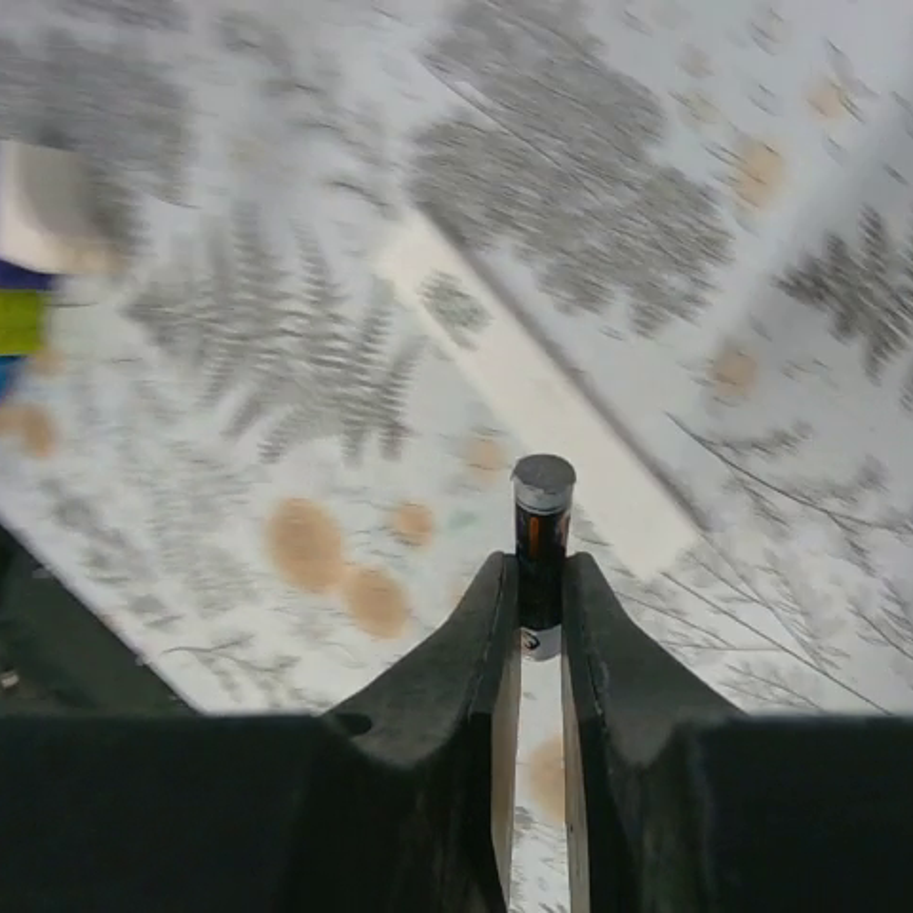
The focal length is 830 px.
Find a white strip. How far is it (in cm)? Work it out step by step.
Pixel: (541, 404)
Edges: (395, 231), (674, 560)
Apparent size = √((674 − 395)² + (560 − 231)²) = 431 px
Actual size ≈ 15.3 cm
Depth = focal length × actual size / apparent size = 830 × 15.3 / 431 = 29.5 cm
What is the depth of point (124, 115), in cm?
34.7
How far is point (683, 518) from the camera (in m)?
0.267
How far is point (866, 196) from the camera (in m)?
0.229
